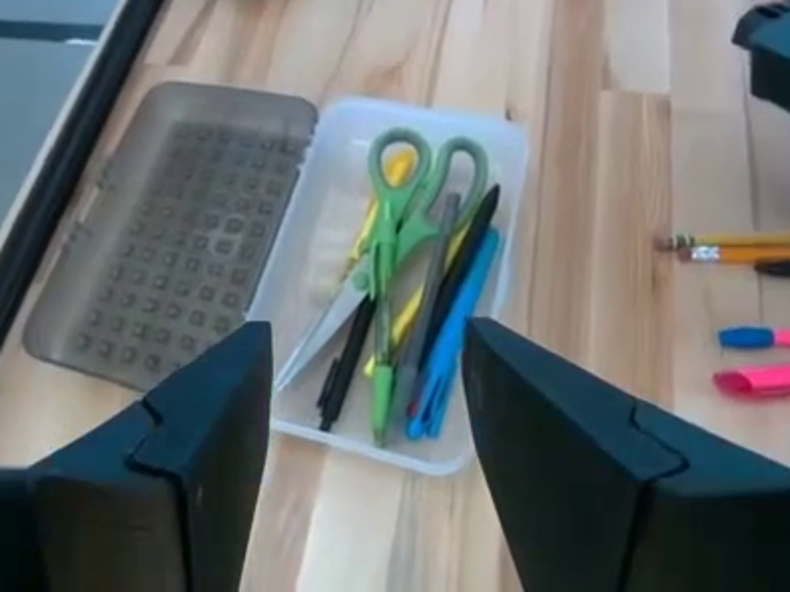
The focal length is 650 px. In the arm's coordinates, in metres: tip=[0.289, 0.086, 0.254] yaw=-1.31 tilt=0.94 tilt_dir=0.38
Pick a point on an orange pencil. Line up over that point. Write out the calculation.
Orange pencil: pixel (703, 254)
Going straight down, the gripper lands at: (418, 558)
Offset right in the picture ~ 0.178 m
Offset up in the picture ~ 0.155 m
Picture right, in the arm's axes = (cos(yaw), sin(yaw)) = (cos(-1.31), sin(-1.31)) = (0.258, -0.966)
Picture up, in the arm's axes = (-sin(yaw), cos(yaw)) = (0.966, 0.258)
Move = offset right * picture right + offset up * picture up = 0.178 * (0.258, -0.966) + 0.155 * (0.966, 0.258) = (0.196, -0.132) m
Target = tip + move = (0.289, 0.086) + (0.196, -0.132) = (0.485, -0.046) m
Length of the move = sqrt(0.196**2 + (-0.132)**2) = 0.236 m
Lined up before the move (within 0.02 m)? 0.236 >= 0.02, so no
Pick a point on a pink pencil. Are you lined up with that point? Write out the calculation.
Pink pencil: pixel (749, 339)
Going straight down, the gripper lands at: (418, 558)
Offset right in the picture ~ 0.184 m
Offset up in the picture ~ 0.099 m
Picture right, in the arm's axes = (cos(yaw), sin(yaw)) = (cos(-1.31), sin(-1.31)) = (0.258, -0.966)
Picture up, in the arm's axes = (-sin(yaw), cos(yaw)) = (0.966, 0.258)
Move = offset right * picture right + offset up * picture up = 0.184 * (0.258, -0.966) + 0.099 * (0.966, 0.258) = (0.143, -0.152) m
Target = tip + move = (0.289, 0.086) + (0.143, -0.152) = (0.432, -0.066) m
Length of the move = sqrt(0.143**2 + (-0.152)**2) = 0.209 m
Lined up (within 0.02 m)? 0.209 >= 0.02, so no
